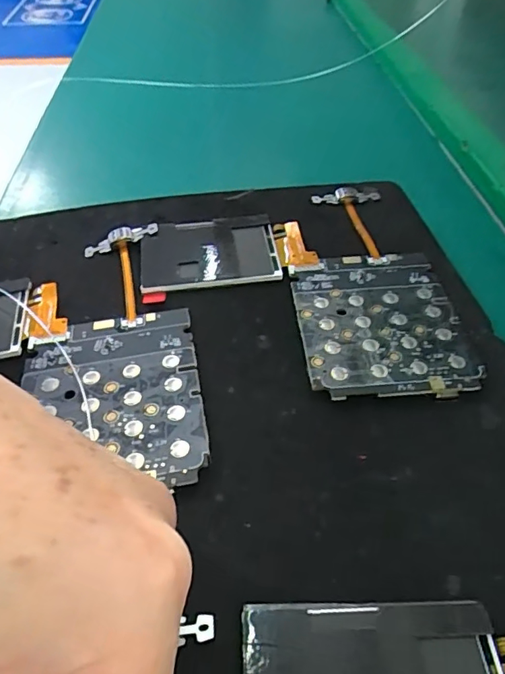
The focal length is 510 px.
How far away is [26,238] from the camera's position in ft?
0.82

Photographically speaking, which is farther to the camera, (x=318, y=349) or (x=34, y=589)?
(x=318, y=349)

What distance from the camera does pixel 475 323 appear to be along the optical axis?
20.0cm

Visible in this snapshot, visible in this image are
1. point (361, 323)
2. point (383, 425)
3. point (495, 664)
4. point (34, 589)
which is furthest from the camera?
point (361, 323)

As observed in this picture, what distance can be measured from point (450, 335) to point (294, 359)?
5.9cm

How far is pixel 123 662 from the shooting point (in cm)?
8.4

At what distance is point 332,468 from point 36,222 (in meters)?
0.20

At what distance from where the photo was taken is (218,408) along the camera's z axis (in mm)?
176

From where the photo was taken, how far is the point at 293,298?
0.21 m

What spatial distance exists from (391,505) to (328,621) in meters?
0.04

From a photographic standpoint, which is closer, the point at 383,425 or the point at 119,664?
the point at 119,664

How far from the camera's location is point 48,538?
0.08 metres

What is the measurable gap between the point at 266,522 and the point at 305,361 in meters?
0.06

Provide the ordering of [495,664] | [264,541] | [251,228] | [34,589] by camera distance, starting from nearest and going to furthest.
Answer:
[34,589], [495,664], [264,541], [251,228]

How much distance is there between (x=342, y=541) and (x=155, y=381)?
0.08m

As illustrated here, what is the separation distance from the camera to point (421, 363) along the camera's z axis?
18.3 centimetres

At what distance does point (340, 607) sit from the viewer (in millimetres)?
131

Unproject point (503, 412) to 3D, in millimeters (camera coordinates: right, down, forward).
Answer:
(85, 26, 173)

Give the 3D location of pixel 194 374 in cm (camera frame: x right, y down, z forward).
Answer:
(-2.1, 1.3, 18.2)

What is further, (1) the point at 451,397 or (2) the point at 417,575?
(1) the point at 451,397

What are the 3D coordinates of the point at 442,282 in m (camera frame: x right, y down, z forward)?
(0.080, -0.023, 0.216)

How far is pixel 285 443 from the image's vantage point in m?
0.17

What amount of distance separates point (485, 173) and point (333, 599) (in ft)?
0.86
